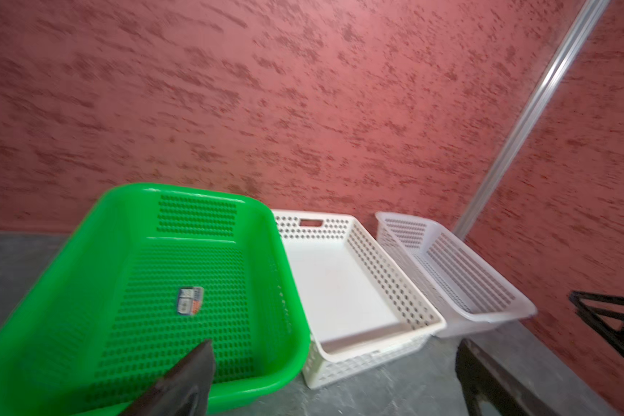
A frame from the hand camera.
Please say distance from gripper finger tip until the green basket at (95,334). I'd put it at 36.6 cm.
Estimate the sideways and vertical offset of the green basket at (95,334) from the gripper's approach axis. Move the gripper 29.2 cm to the left and 16.8 cm down.
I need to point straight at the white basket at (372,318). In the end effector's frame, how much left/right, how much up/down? The alignment correction needed for the white basket at (372,318) in the gripper's frame is 7.5 cm to the right and 30.5 cm down.
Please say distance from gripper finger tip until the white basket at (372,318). I'd put it at 42.4 cm.
